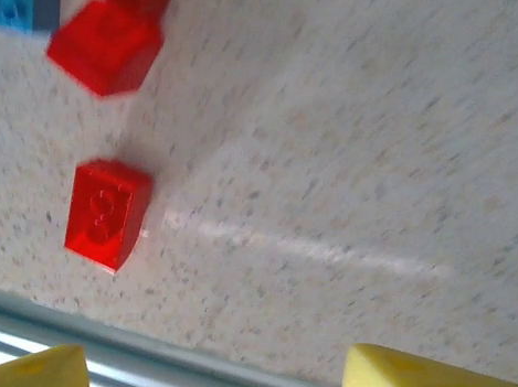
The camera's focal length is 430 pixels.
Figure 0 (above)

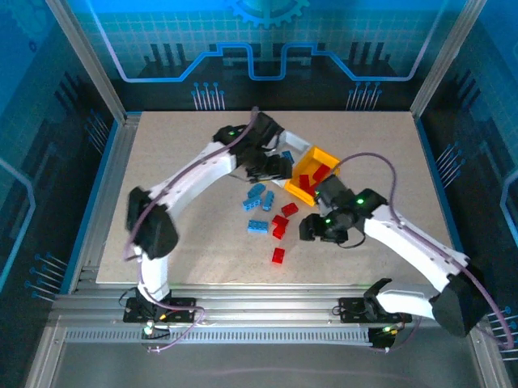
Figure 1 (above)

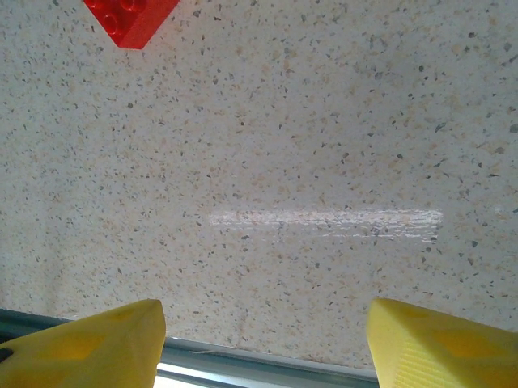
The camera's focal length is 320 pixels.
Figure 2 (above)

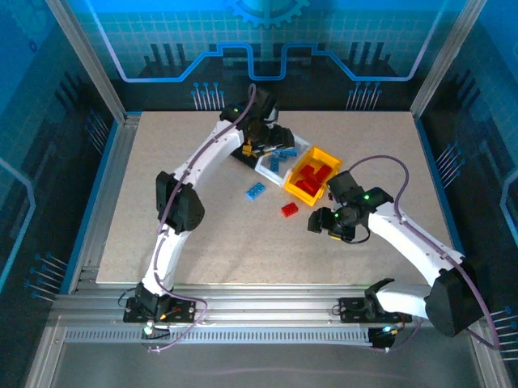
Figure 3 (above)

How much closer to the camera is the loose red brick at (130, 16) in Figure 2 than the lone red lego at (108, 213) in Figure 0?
5.1 cm
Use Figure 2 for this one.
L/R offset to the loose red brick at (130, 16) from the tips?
left 6.6 cm
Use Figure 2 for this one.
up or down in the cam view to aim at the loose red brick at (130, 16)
up
